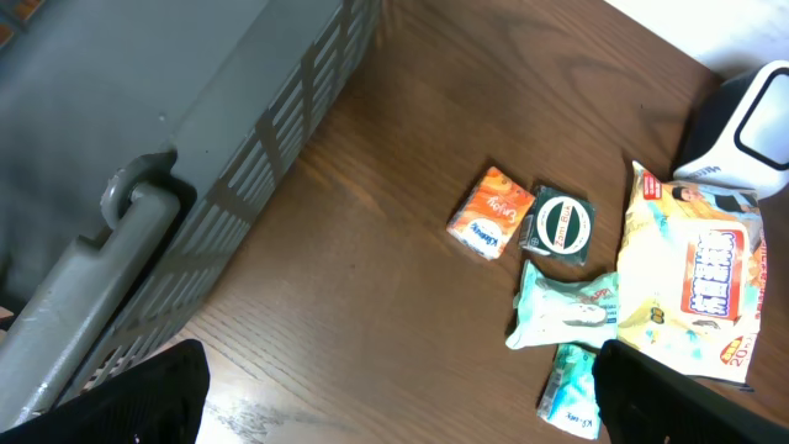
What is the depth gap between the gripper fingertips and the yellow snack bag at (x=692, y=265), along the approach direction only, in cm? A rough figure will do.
25 centimetres.

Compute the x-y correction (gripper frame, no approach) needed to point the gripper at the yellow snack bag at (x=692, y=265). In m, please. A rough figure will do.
Right 0.28 metres / down 0.13 metres.

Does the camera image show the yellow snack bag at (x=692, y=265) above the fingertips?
Yes.

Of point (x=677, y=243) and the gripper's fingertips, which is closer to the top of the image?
Point (x=677, y=243).

